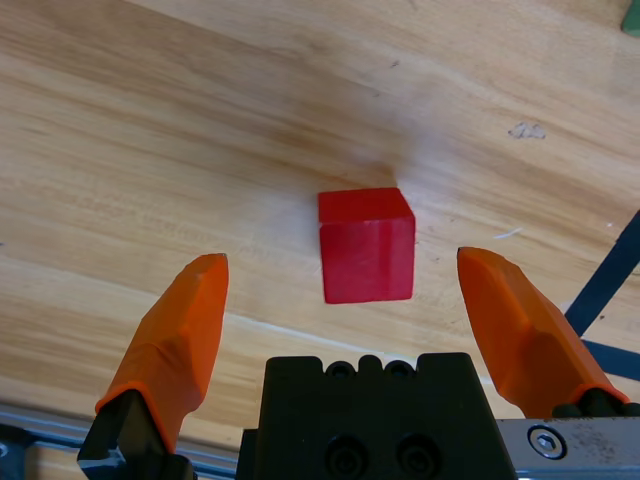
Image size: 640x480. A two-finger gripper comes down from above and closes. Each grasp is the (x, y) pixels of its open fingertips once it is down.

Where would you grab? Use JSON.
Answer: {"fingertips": [[298, 239], [424, 229]]}

